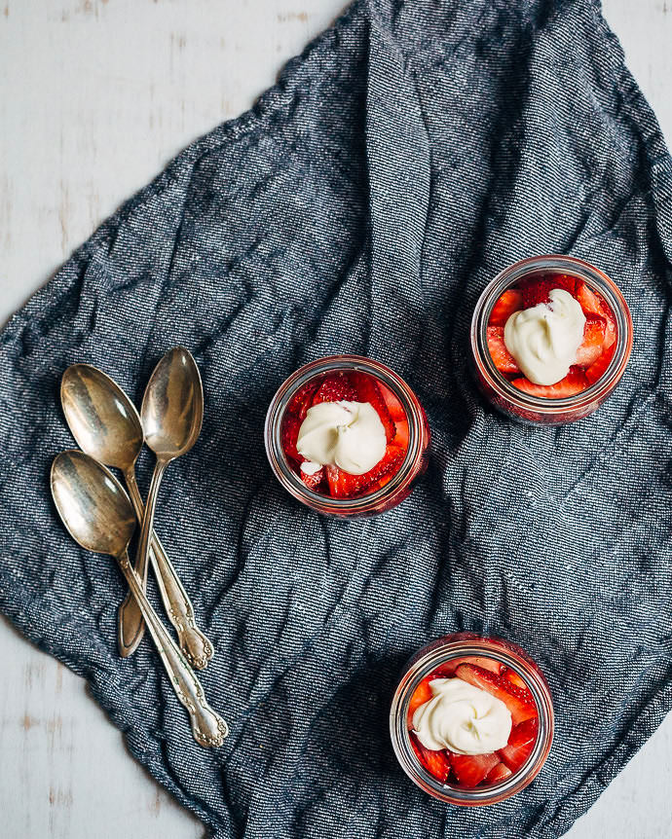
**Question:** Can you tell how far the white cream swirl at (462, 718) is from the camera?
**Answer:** The depth is 60.7 centimeters.

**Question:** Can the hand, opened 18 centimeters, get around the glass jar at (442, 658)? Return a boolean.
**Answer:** True

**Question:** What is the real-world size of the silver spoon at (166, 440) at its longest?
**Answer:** around 15.0 centimeters

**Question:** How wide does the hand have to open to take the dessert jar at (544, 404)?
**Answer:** Best guess: 7.8 centimeters.

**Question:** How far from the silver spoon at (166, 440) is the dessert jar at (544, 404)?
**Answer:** roughly 19.3 centimeters

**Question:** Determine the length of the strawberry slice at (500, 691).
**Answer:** I'd say 4.4 centimeters.

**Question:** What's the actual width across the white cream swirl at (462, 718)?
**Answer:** 4.5 centimeters or so.

